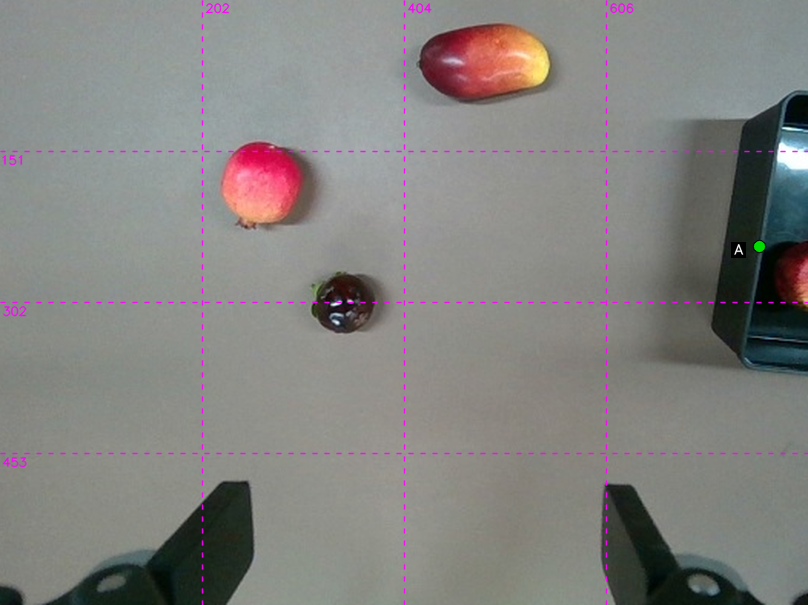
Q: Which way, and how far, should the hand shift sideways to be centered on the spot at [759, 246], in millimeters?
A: 264 mm right
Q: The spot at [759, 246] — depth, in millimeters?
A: ~510 mm
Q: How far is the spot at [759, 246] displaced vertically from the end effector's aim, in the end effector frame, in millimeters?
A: 70 mm up
